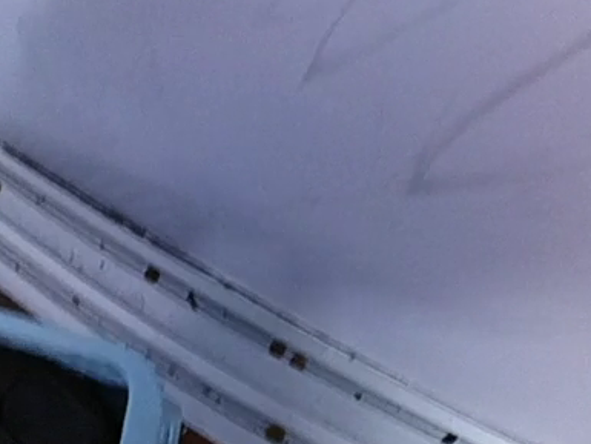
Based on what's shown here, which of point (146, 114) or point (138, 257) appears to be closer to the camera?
point (146, 114)

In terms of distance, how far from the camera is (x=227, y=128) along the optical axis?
139 millimetres

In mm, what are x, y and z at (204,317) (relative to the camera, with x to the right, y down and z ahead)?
(-51, 52, 283)

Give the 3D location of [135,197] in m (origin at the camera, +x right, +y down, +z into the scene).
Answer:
(-0.078, -0.013, 0.249)

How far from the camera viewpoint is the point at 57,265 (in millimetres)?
273

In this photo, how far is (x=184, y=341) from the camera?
0.845 feet

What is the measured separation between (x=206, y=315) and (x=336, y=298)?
108mm

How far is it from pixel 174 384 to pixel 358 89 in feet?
0.614

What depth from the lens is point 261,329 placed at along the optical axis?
0.917 ft

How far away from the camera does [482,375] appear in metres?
0.187

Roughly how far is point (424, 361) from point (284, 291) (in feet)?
0.229

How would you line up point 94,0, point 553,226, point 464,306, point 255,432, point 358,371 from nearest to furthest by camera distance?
1. point 553,226
2. point 94,0
3. point 464,306
4. point 255,432
5. point 358,371

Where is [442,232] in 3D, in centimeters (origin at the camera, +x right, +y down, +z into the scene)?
(3.6, 0.2, 12.3)

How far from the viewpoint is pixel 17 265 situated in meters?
0.273

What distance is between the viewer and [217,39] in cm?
10.9

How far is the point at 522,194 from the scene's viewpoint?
0.095m

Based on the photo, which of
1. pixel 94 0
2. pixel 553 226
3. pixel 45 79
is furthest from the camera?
pixel 45 79

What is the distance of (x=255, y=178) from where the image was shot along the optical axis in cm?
15.6

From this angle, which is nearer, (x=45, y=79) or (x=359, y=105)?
(x=359, y=105)

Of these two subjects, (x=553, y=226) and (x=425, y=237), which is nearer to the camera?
(x=553, y=226)

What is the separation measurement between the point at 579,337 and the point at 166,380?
187mm

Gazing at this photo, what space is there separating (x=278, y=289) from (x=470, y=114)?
16.4 cm

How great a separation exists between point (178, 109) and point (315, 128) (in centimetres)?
5.0
